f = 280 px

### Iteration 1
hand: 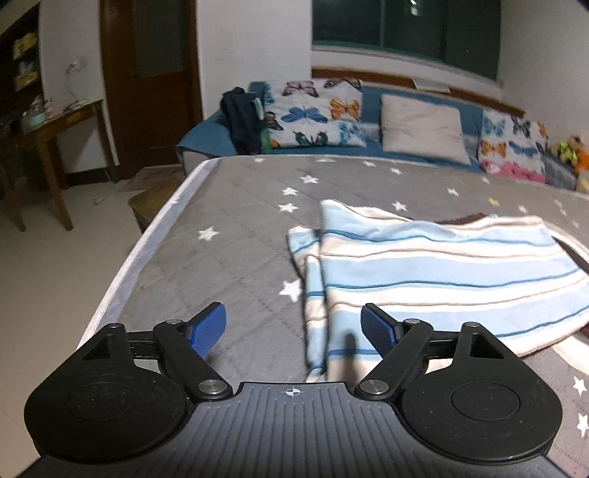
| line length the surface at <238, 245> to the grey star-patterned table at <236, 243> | 0.2 inches. |
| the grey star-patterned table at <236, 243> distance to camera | 11.4 inches. |
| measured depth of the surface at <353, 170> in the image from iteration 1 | 17.4 inches. |

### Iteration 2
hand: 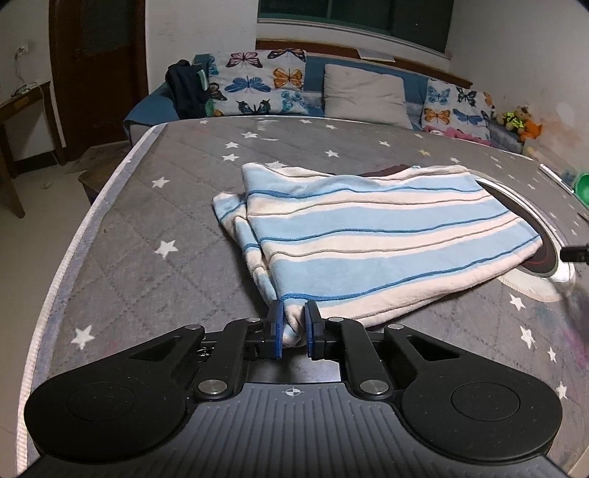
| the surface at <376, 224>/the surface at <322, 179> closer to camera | The surface at <376, 224>. |
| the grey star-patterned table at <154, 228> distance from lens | 9.5 inches. |
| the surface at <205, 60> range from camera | 52.4 inches. |
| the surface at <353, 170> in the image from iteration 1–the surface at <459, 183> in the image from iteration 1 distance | 7.8 inches. |
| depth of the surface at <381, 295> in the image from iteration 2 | 6.5 inches. |
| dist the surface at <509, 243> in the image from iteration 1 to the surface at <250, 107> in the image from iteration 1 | 44.4 inches. |
